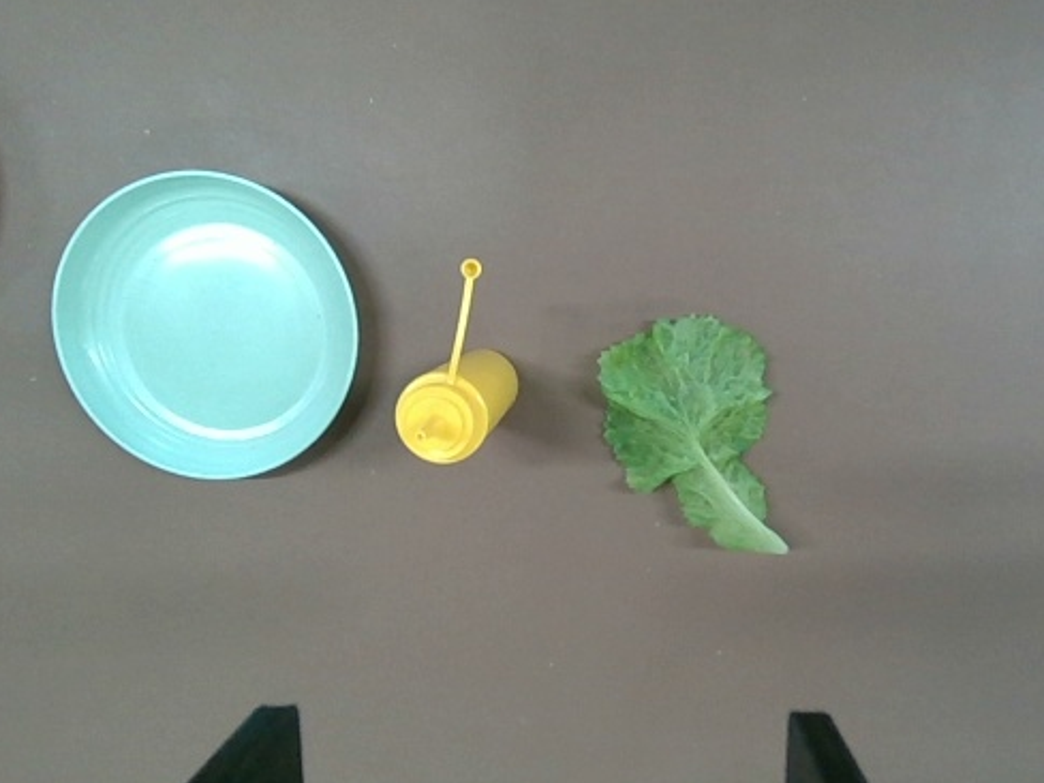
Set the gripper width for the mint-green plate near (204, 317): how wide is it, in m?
Around 0.198 metres
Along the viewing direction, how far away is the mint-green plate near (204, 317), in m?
Around 0.549 metres
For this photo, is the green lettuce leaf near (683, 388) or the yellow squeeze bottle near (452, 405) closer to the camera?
The yellow squeeze bottle
